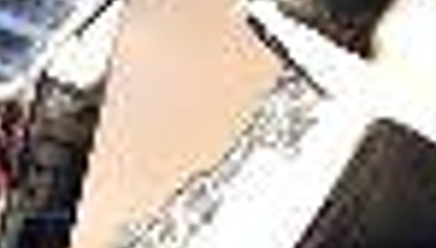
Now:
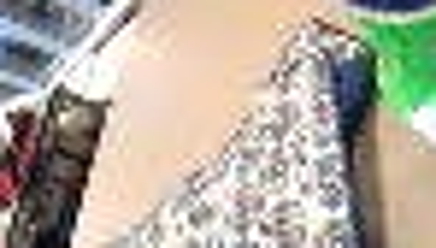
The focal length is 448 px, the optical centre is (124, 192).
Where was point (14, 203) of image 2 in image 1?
[4, 191]
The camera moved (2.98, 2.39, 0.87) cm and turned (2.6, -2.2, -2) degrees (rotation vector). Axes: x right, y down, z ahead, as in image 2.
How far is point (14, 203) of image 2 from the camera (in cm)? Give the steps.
In image 1: (4, 191)
Lens distortion: small
With the camera's turn undone = (4, 191) rotated by (-2.6, 2.2, 2) degrees = (22, 207)
Parallax in x = 22 - 14 = 8 px, too small to triangulate
Depth: about 178.7 cm
